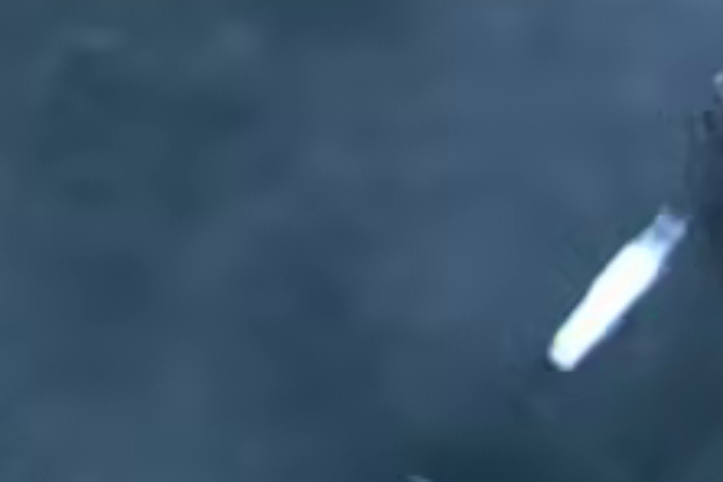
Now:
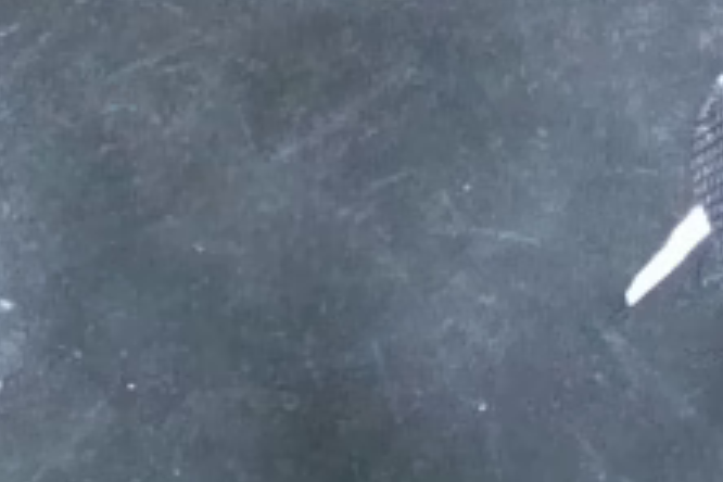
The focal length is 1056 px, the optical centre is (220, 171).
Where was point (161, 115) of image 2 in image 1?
[89, 193]
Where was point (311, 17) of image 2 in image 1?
[234, 88]
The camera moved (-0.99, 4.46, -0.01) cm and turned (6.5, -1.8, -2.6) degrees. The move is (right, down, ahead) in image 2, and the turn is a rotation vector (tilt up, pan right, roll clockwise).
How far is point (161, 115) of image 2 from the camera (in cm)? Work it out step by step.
Same point in image 1: (89, 193)
Lens distortion: small
Without the rotation = (89, 193) rotated by (-6.5, 1.8, 2.6) degrees = (118, 308)
Disparity in y = 308 - 115 = 193 px
Pixels from centre = 308 - 171 = 137 px
Depth = (focal length * move down - pixels from centre * move ahead) / disparity = (1056 * 4.46 - 137 * (-0.01)) / 193 = (4709.76 - (-1.37)) / 193 = 4711.13 / 193 = 24.4 cm
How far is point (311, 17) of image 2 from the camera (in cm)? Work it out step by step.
Same point in image 1: (234, 88)
Lens distortion: small
Without the rotation = (234, 88) rotated by (-6.5, 1.8, 2.6) degrees = (268, 209)
Disparity in y = 209 - 17 = 192 px
Pixels from centre = 209 - 171 = 38 px
Depth = (focal length * move down - pixels from centre * move ahead) / disparity = (1056 * 4.46 - 38 * (-0.01)) / 192 = (4709.76 - (-0.38)) / 192 = 4710.14 / 192 = 24.5 cm
